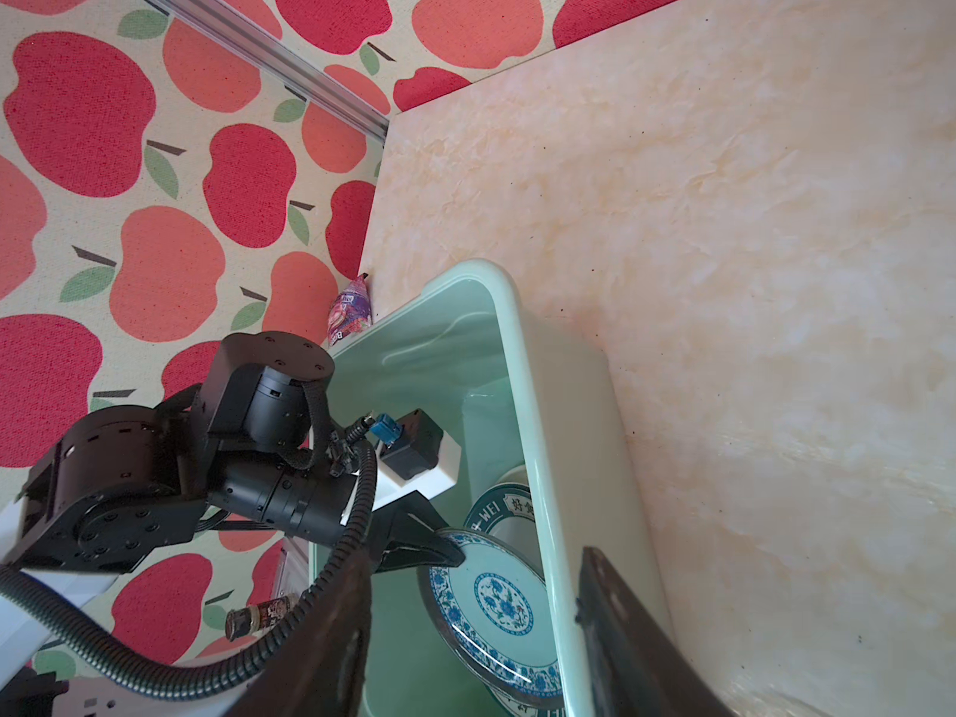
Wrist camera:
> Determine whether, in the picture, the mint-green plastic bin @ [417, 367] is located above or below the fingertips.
Above.
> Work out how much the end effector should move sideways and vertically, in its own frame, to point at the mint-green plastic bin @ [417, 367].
5.8 cm to the left, 11.8 cm down.
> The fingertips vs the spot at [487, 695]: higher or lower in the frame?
Higher.
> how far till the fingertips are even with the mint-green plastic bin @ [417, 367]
30.6 cm.
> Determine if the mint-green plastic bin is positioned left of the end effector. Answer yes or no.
Yes.
